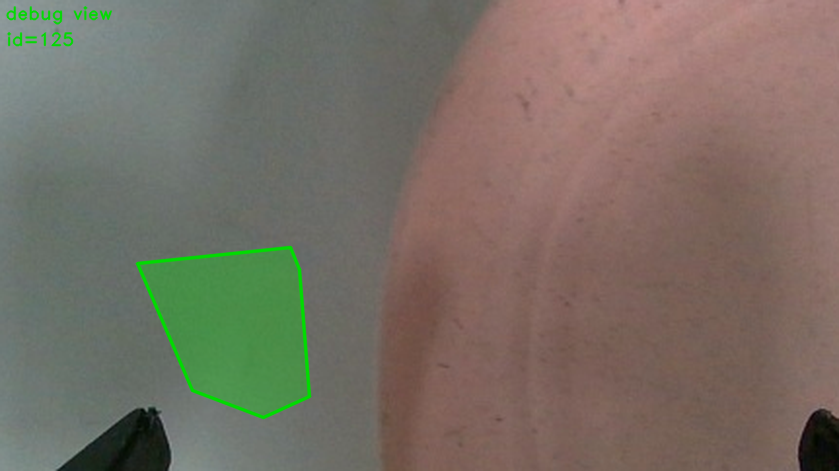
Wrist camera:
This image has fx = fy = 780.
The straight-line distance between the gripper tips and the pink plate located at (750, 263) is 3 inches.
